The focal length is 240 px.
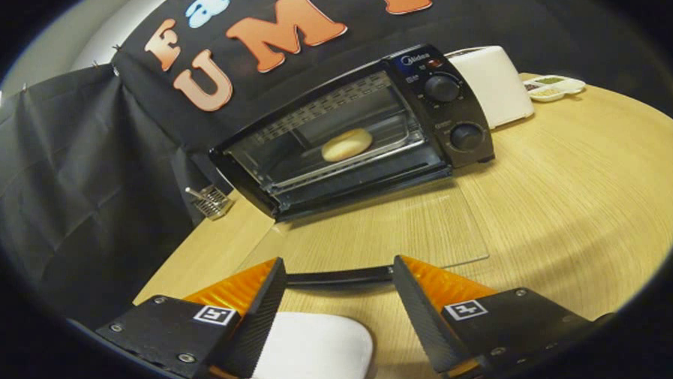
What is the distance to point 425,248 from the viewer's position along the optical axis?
228mm

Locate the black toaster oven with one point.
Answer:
(375, 121)

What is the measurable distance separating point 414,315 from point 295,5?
2.828ft

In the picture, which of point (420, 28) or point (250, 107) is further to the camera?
point (250, 107)

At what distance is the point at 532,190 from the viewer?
7.66 inches

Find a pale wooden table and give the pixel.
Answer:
(570, 197)

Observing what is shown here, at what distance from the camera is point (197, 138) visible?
950 mm

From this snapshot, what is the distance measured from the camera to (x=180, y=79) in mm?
754

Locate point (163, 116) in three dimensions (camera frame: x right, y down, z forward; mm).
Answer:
(-838, -382, 892)

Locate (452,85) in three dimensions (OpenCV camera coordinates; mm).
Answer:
(114, -113, 195)

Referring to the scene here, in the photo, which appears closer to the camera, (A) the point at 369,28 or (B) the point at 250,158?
(B) the point at 250,158

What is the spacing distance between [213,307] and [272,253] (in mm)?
314

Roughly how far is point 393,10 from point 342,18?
0.160 m

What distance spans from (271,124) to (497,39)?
78.7 centimetres

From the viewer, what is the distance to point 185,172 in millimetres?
1048

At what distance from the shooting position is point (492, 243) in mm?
183

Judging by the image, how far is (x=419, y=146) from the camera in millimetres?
282

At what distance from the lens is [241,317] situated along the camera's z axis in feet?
0.260

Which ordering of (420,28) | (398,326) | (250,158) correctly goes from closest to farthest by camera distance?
1. (398,326)
2. (250,158)
3. (420,28)
